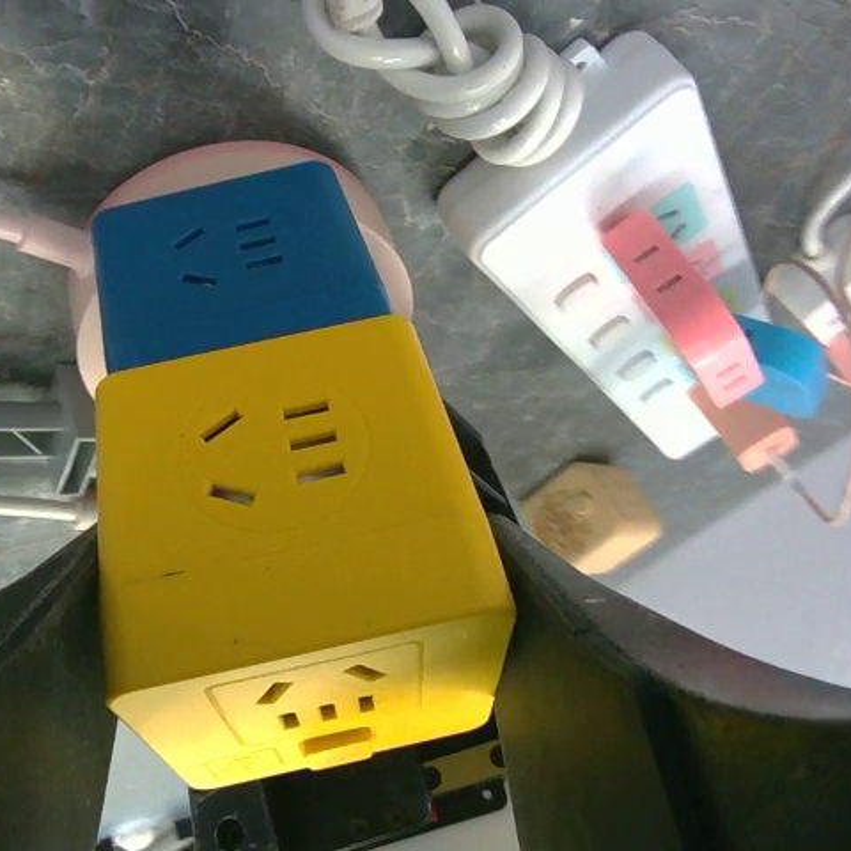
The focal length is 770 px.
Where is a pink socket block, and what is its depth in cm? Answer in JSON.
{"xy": [683, 302], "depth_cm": 22.3}
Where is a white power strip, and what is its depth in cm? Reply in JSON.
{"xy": [532, 213], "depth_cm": 23.1}
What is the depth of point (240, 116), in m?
0.204
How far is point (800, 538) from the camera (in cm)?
74.5
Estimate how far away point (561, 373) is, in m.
0.387
